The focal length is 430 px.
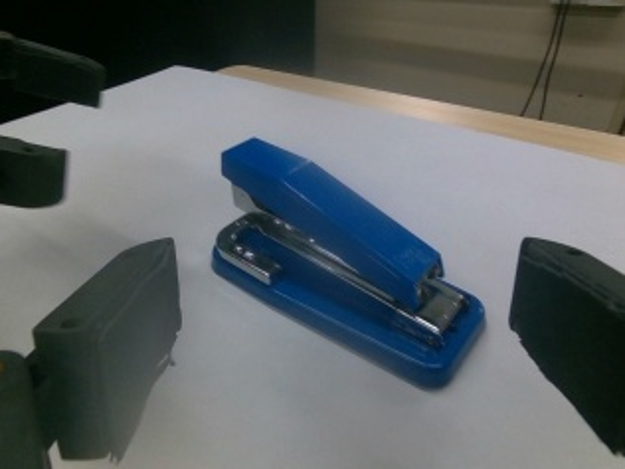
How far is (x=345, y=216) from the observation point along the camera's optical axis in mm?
178

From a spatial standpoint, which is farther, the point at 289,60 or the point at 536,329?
the point at 289,60

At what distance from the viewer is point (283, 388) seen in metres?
0.167

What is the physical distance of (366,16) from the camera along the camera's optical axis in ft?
4.716

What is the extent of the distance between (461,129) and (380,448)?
0.888ft

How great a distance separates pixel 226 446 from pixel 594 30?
4.569 ft

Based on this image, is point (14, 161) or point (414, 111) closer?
point (14, 161)

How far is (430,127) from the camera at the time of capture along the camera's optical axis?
35.1cm

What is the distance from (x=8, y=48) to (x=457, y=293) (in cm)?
23.3

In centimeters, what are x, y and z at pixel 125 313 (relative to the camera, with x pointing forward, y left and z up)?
(7.1, 3.1, -1.3)

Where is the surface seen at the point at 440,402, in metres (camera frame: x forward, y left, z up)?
(0.159, -0.047, -0.062)

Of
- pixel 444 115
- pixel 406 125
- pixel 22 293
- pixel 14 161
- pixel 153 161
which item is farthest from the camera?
pixel 444 115

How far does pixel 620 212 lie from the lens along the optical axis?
0.807 ft

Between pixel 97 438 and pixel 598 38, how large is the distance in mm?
1439

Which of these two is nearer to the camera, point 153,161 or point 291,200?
point 291,200

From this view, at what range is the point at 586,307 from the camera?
0.070 meters

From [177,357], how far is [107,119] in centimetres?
31.7

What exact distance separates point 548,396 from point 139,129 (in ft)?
1.210

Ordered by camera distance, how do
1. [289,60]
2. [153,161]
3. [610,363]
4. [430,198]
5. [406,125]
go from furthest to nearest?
[289,60] > [406,125] > [153,161] > [430,198] > [610,363]

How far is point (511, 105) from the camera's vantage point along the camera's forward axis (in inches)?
52.40

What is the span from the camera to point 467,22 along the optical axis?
4.191ft

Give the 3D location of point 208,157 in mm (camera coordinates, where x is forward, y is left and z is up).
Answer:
(332, 81, 60)

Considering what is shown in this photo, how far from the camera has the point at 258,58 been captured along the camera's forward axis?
108.5 centimetres
